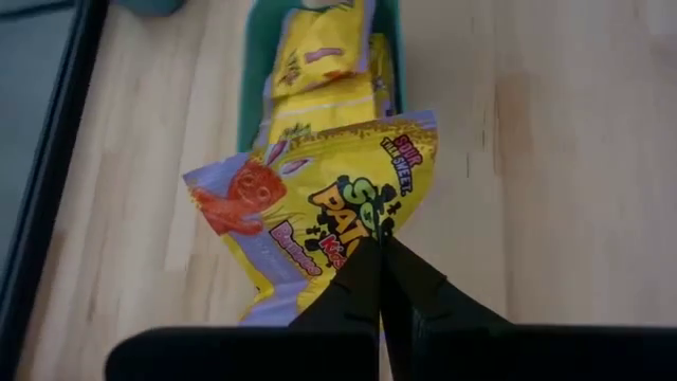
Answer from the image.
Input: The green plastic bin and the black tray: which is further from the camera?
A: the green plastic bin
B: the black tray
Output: B
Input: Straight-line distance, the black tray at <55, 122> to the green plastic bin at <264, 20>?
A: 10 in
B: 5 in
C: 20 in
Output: A
